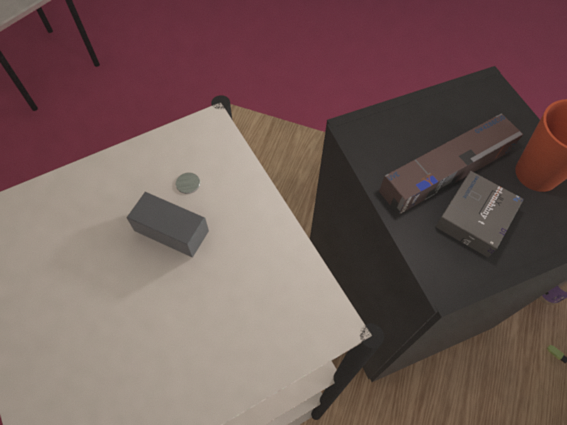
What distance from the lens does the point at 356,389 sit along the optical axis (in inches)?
37.48

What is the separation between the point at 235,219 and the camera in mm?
439

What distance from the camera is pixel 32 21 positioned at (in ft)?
8.431

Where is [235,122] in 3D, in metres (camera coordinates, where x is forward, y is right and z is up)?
(1.272, -0.128, 0.240)

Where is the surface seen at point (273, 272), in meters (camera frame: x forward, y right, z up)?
(0.415, -0.008, -0.052)

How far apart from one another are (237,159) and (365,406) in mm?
670

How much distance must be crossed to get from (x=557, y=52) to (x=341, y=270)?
2.322m

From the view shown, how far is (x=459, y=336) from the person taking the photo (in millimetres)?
871

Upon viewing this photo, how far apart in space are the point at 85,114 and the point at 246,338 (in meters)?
2.169

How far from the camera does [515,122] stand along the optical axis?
695 millimetres

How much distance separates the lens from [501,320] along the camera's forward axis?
936mm

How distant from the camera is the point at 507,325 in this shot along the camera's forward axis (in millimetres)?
1018

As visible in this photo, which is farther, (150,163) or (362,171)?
(362,171)

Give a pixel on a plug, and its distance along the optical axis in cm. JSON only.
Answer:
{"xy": [557, 353], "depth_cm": 98.1}

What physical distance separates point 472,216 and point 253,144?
29.37 inches

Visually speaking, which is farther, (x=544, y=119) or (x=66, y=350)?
(x=544, y=119)

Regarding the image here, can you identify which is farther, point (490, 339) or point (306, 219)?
point (306, 219)

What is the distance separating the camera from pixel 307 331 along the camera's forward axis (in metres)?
0.390
